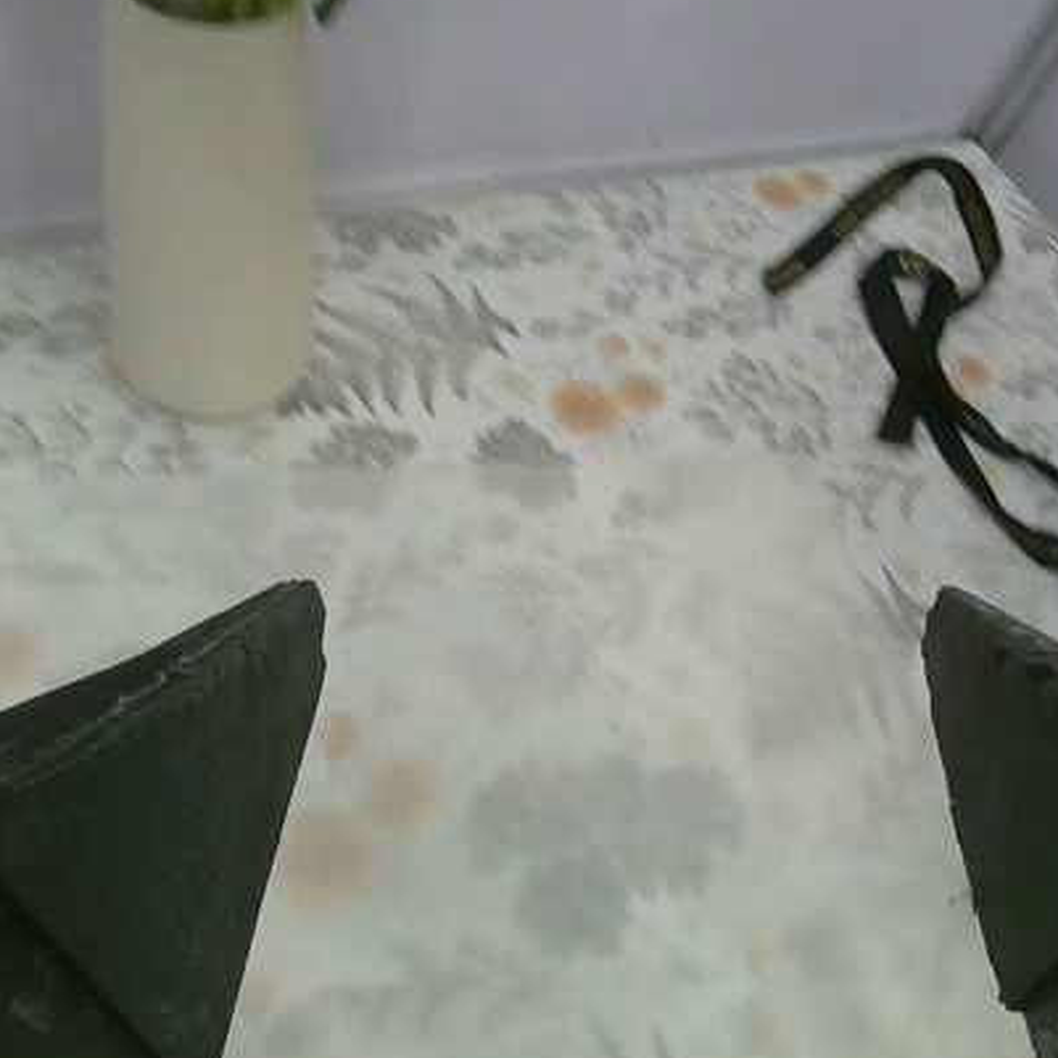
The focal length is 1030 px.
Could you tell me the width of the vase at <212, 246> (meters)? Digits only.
0.086
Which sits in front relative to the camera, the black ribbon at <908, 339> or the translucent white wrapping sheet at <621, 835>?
translucent white wrapping sheet
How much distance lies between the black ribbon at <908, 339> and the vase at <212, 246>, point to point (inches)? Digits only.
18.3
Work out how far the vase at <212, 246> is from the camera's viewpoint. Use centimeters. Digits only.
44.0
